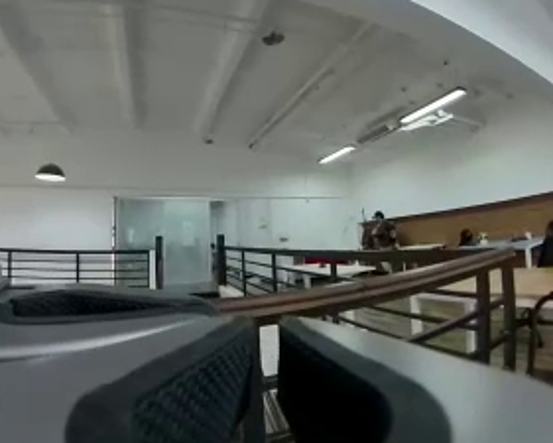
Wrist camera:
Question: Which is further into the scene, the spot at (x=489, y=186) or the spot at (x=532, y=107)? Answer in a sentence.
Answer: It would be the spot at (x=489, y=186).

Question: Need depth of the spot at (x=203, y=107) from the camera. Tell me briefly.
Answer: Roughly 5.07 meters.

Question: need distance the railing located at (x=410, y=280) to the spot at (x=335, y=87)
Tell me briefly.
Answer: Roughly 4.08 meters in a straight line.

